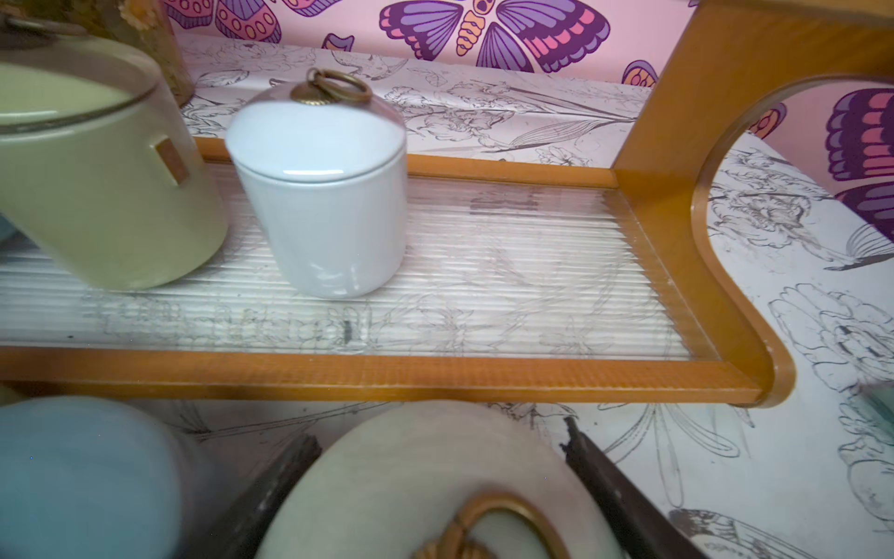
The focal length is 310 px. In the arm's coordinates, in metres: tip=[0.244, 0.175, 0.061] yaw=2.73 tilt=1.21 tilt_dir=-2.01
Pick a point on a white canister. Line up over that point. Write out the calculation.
White canister: pixel (314, 138)
Going straight down, the gripper lands at: (433, 494)
Offset right in the image ≈ -0.052 m
Offset up in the image ≈ 0.091 m
Image right, in the arm's axes = (cos(yaw), sin(yaw)) = (cos(2.73), sin(2.73)) = (-0.916, 0.400)
Image up, in the arm's axes = (-sin(yaw), cos(yaw)) = (-0.400, -0.916)
Move = offset right × image right + offset up × image up = -0.052 × (-0.916, 0.400) + 0.091 × (-0.400, -0.916) = (0.011, -0.104) m
Target = tip + move = (0.244, 0.175) + (0.011, -0.104) = (0.255, 0.071) m
Length of the move = √(0.011² + (-0.104)²) = 0.105 m
Lined up before moving (within 0.02 m)? 0.105 ≥ 0.02, so no
